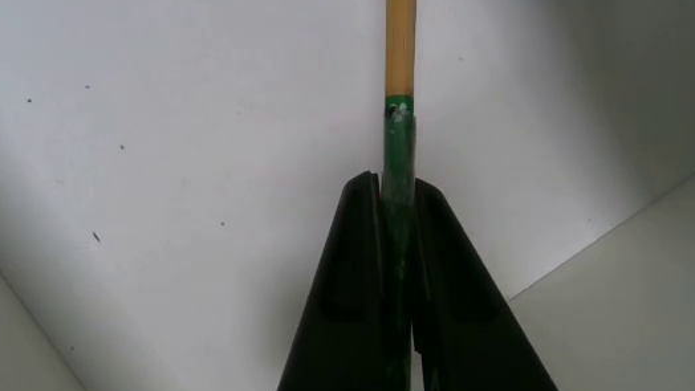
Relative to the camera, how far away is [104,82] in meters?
0.181

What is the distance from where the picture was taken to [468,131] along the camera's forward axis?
0.201 m

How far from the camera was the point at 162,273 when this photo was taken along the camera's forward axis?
0.611 ft

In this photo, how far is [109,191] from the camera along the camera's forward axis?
18.3 cm

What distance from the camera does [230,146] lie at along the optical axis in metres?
0.188

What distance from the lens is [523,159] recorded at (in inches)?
8.03

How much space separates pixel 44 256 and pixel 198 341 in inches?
2.86

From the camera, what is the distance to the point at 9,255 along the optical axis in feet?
0.591

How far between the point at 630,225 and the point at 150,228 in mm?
224

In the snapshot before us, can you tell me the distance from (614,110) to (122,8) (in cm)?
23.0

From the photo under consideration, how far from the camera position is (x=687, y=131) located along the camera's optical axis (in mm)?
214

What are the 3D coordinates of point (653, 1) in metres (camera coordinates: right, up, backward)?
(0.152, 0.097, -0.210)

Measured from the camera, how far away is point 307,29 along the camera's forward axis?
191 mm

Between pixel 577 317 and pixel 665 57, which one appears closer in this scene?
pixel 577 317

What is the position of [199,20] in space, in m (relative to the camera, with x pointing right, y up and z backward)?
(-0.063, 0.074, -0.185)

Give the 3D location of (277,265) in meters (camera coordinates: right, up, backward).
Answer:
(-0.031, -0.031, -0.192)

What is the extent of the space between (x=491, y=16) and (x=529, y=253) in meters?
0.114

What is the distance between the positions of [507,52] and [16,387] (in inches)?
9.50

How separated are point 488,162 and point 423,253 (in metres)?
0.118
